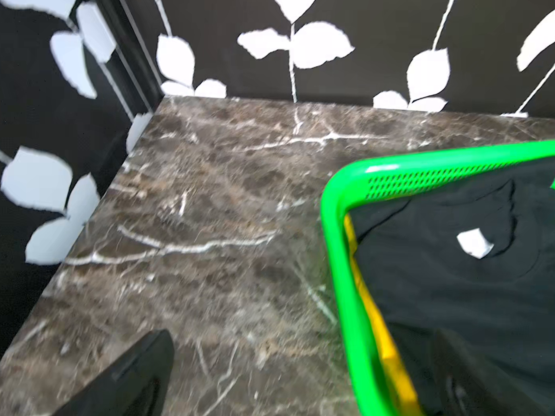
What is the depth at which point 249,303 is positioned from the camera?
1.112 feet

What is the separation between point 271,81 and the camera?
509 mm

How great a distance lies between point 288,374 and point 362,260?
138mm

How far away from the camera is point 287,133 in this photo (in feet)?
1.607

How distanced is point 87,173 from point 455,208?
54.3cm

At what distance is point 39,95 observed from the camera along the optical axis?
37.4 centimetres

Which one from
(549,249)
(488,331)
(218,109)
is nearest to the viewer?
(488,331)

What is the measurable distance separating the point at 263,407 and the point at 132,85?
539mm

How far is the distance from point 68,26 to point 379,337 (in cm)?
55.6

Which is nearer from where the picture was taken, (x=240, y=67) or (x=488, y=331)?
(x=488, y=331)

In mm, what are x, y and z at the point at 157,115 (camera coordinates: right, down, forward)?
(-233, -172, 540)

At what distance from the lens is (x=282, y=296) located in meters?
0.340

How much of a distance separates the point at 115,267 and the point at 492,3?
63.4cm

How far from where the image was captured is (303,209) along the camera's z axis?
40.2cm

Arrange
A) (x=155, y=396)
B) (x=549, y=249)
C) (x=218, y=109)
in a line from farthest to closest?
(x=218, y=109) → (x=549, y=249) → (x=155, y=396)

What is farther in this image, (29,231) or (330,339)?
(29,231)

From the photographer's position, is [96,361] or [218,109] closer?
[96,361]

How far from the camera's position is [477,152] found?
0.303 metres

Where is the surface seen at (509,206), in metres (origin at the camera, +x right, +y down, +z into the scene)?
(0.279, -0.001, 0.298)

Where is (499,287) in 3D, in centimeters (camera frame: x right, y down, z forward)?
(23.3, 7.8, 26.6)

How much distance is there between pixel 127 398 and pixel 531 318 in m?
0.338

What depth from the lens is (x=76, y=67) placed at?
0.416 meters

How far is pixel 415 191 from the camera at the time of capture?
333 millimetres
